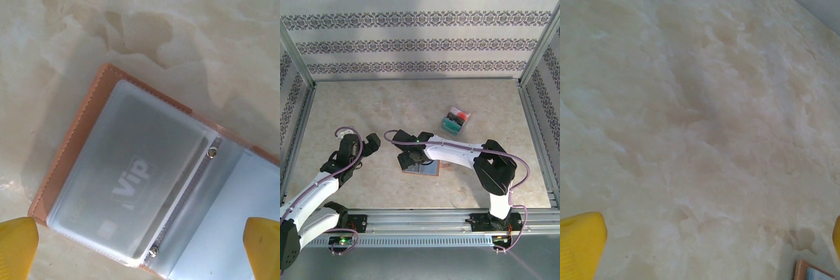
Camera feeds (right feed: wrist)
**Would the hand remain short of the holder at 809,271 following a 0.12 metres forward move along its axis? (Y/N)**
N

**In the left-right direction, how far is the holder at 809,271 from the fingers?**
96 millimetres to the right

